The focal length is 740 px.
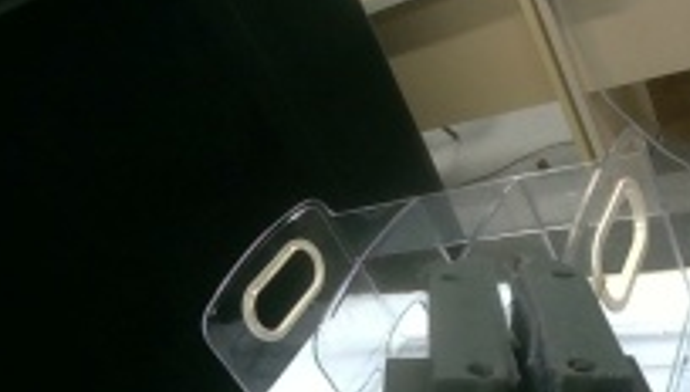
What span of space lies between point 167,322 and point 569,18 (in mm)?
1068

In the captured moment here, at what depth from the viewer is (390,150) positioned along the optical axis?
5.249ft

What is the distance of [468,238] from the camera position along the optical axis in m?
0.461

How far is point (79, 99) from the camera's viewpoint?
53.95 inches

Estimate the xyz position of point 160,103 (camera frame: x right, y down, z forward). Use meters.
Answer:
(-0.345, -0.173, 1.477)

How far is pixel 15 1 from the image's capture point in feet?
4.236

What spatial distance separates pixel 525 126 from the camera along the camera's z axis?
2594mm

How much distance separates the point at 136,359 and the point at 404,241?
3.339ft

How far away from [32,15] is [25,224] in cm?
35.1

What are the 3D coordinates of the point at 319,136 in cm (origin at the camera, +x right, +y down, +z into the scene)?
(-4.9, -12.4, 163.1)

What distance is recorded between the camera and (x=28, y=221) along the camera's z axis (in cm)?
128.3

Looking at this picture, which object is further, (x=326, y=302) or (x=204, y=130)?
(x=204, y=130)

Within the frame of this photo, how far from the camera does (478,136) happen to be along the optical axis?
2745 millimetres

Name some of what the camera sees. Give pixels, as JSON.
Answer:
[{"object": "clear acrylic divider rack", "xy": [461, 251]}]

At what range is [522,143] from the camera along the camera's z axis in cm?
247.6

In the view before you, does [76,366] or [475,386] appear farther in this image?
[76,366]

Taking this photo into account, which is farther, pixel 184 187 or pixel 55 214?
pixel 184 187

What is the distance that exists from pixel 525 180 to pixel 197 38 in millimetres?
1214
